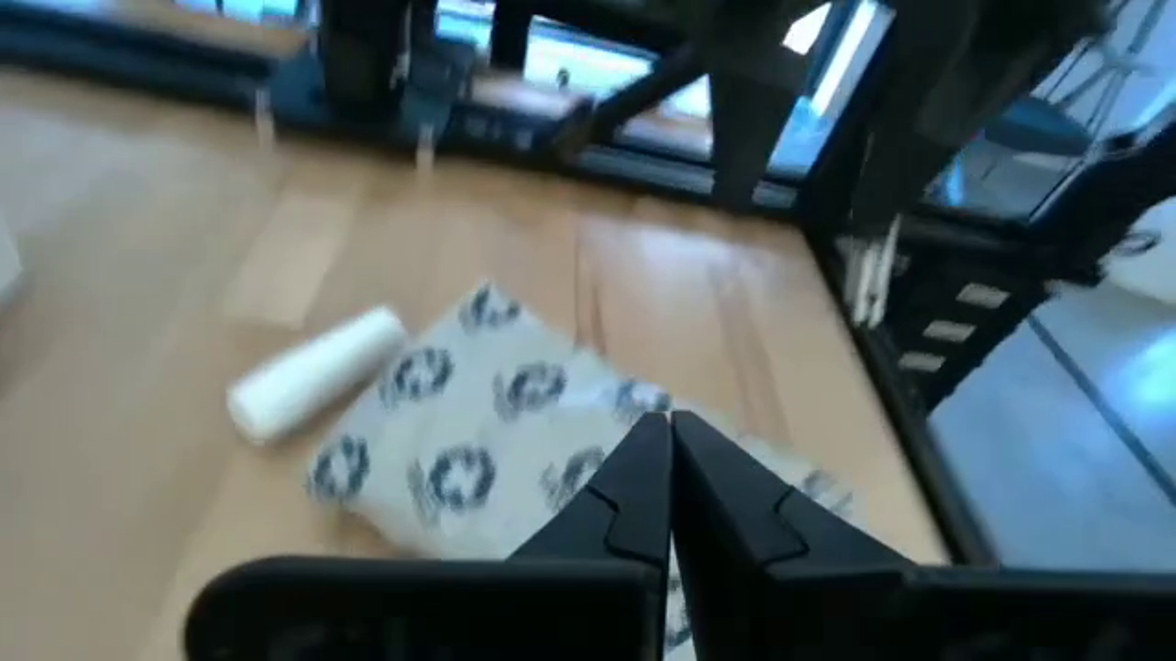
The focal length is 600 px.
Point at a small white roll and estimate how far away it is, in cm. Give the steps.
Location: (291, 386)
Endpoints: (238, 423), (397, 317)
Span in pixels = sqrt((397 - 238)^2 + (423 - 317)^2) = 191 px
Real span: about 8.4 cm
Depth = focal length * real span / span in pixels = 600 * 8.4 / 191 = 26.4 cm
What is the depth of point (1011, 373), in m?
1.890
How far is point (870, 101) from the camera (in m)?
0.424
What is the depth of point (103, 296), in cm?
28.6
